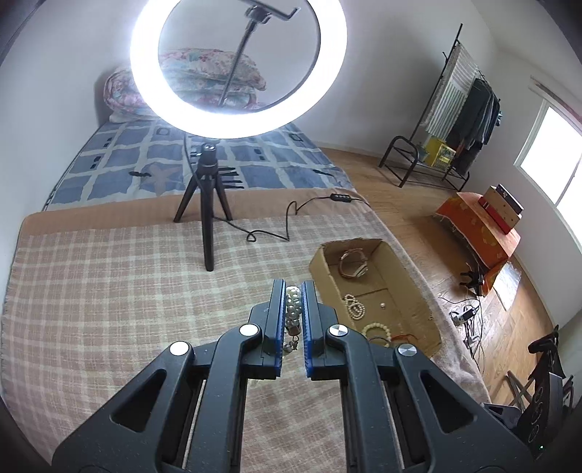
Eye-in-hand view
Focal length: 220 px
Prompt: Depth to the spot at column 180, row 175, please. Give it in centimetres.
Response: 54 centimetres

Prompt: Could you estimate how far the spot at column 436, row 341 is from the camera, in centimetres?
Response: 30 centimetres

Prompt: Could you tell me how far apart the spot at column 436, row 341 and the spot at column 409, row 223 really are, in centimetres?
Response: 121 centimetres

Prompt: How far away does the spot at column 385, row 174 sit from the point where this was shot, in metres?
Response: 1.87 metres

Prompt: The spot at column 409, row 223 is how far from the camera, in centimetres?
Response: 136 centimetres

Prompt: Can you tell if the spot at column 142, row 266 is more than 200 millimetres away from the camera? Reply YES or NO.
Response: YES

